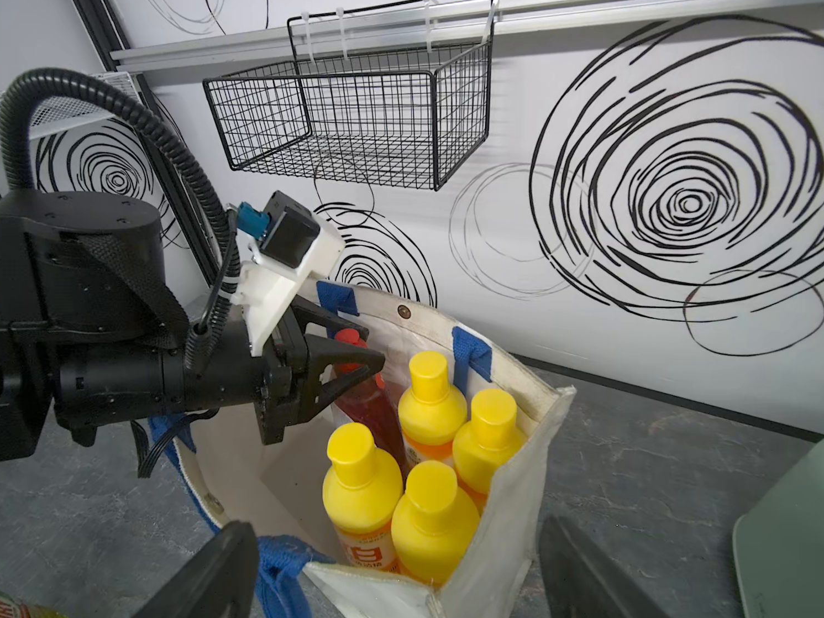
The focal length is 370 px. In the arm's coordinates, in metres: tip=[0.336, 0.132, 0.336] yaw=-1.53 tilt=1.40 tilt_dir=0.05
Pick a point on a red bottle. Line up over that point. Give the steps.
Red bottle: pixel (362, 402)
Where the gripper would land: below the picture
Offset right in the picture ≈ -0.046 m
Offset up in the picture ≈ 0.174 m
Picture right, in the arm's axes = (cos(yaw), sin(yaw)) = (cos(-1.53), sin(-1.53)) = (0.041, -0.999)
Picture up, in the arm's axes = (-sin(yaw), cos(yaw)) = (0.999, 0.041)
Move = offset right × picture right + offset up × picture up = -0.046 × (0.041, -0.999) + 0.174 × (0.999, 0.041) = (0.172, 0.053) m
Target = tip + move = (0.336, 0.132) + (0.172, 0.053) = (0.508, 0.185) m
Length of the move = √(0.172² + 0.053²) = 0.180 m
Lined up before moving (within 0.02 m)? 0.180 ≥ 0.02, so no
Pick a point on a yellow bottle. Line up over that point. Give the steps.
Yellow bottle: pixel (435, 515)
Where the gripper would land: below the picture
Offset right in the picture ≈ 0.010 m
Offset up in the picture ≈ 0.052 m
Picture right, in the arm's axes = (cos(yaw), sin(yaw)) = (cos(-1.53), sin(-1.53)) = (0.041, -0.999)
Picture up, in the arm's axes = (-sin(yaw), cos(yaw)) = (0.999, 0.041)
Move = offset right × picture right + offset up × picture up = 0.010 × (0.041, -0.999) + 0.052 × (0.999, 0.041) = (0.052, -0.008) m
Target = tip + move = (0.336, 0.132) + (0.052, -0.008) = (0.388, 0.124) m
Length of the move = √(0.052² + (-0.008)²) = 0.053 m
Lined up before moving (within 0.02 m)? 0.053 ≥ 0.02, so no
